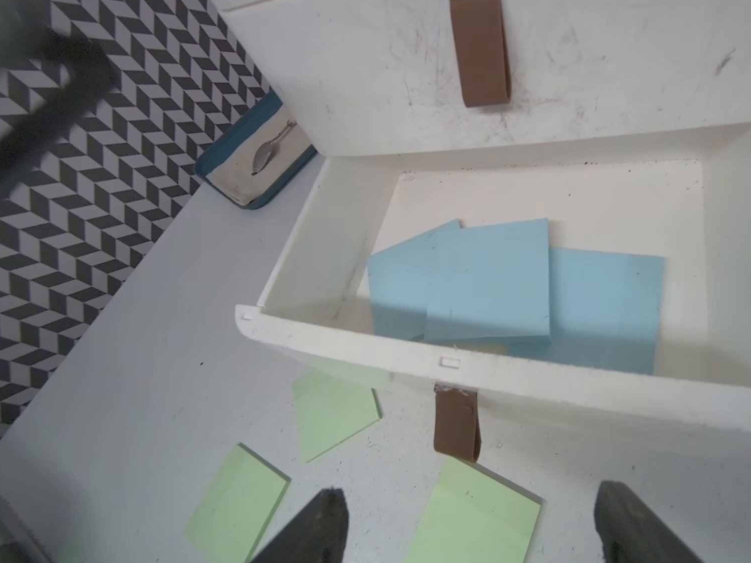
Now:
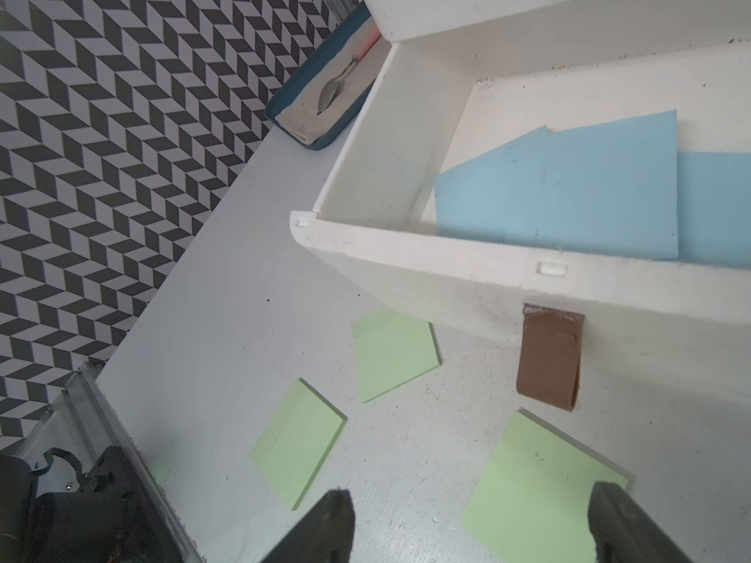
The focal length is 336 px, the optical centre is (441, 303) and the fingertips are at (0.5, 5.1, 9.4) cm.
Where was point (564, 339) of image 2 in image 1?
[464, 410]
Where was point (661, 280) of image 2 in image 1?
[519, 372]
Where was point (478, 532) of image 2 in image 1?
out of view
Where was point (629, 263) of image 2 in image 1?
[499, 359]
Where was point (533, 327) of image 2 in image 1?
[442, 401]
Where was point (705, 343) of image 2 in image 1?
[557, 407]
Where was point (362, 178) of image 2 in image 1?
[298, 270]
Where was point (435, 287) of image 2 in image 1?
[364, 370]
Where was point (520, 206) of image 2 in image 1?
[438, 287]
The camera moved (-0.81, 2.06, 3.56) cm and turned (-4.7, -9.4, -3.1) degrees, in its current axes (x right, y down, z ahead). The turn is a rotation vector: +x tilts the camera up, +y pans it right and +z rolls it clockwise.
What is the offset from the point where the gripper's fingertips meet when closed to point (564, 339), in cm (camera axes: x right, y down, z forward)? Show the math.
Same point in image 1: (464, 410)
Lens distortion: small
Without the rotation = (464, 410) rotated by (4.7, 9.4, 3.1) degrees = (514, 385)
Shift in x = 514 - 564 = -50 px
Pixels from centre = 514 - 441 = 73 px
Depth = (focal length * move right - pixels from centre * move ahead) / shift = (336 * (-0.81) - 73 * 3.56) / (-50) = (-272.16 - 259.88) / (-50) = -532.04 / (-50) = 10.6 cm
Right of the camera = (x - centre x) * depth / focal length = (564 - 441) * 10.6 / 336 = 3.9 cm
Down from the camera = (y - centre y) * depth / focal length = (339 - 303) * 10.6 / 336 = 1.1 cm
Offset = (right, down, depth) - fingertips = (3.9, 1.1, 10.6) - (0.5, 5.1, 9.4) = (3.4, -4.0, 1.2) cm
Between the fingers? no
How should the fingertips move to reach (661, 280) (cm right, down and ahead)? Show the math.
Same point in image 1: (519, 372)
Lens distortion: small
Without the rotation = (519, 372) rotated by (4.7, 9.4, 3.1) degrees = (575, 352)
Shift in x = 575 - 661 = -86 px
Pixels from centre = 575 - 441 = 134 px
Depth = (focal length * move right - pixels from centre * move ahead) / shift = (336 * (-0.81) - 134 * 3.56) / (-86) = (-272.16 - 477.04) / (-86) = -749.2 / (-86) = 8.7 cm
Right of the camera = (x - centre x) * depth / focal length = (661 - 441) * 8.7 / 336 = 5.7 cm
Down from the camera = (y - centre y) * depth / focal length = (280 - 303) * 8.7 / 336 = -0.6 cm
Offset = (right, down, depth) - fingertips = (5.7, -0.6, 8.7) - (0.5, 5.1, 9.4) = (5.2, -5.7, -0.7) cm
Between the fingers? no
